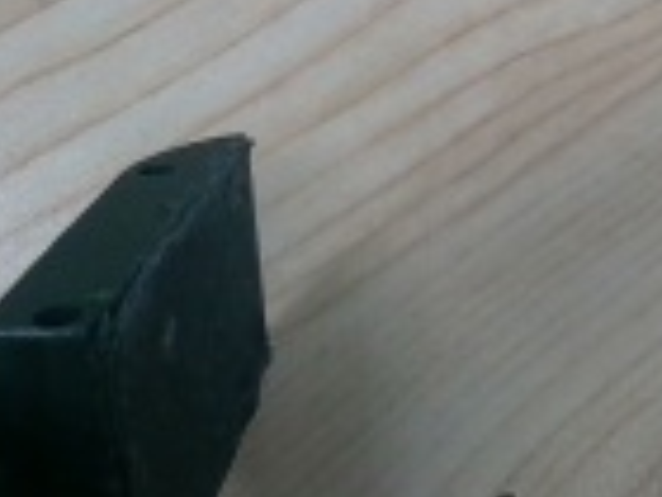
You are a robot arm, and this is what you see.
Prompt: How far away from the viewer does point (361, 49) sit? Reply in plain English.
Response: Point (361, 49) has a depth from the camera of 0.123 m.

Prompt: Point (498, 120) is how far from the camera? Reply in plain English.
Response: Relative to the camera, point (498, 120) sits at a depth of 0.116 m.

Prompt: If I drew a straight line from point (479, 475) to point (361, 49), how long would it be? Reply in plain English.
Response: distance from point (479, 475) to point (361, 49) is roughly 0.053 m

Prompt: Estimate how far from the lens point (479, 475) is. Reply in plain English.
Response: From the look of it, point (479, 475) is 0.100 m from the camera.

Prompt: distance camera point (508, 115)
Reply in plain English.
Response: Point (508, 115) lies at roughly 0.117 m from the camera.

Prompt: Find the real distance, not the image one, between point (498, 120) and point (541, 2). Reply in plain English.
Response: Point (541, 2) lies at a distance from point (498, 120) of about 0.018 m.

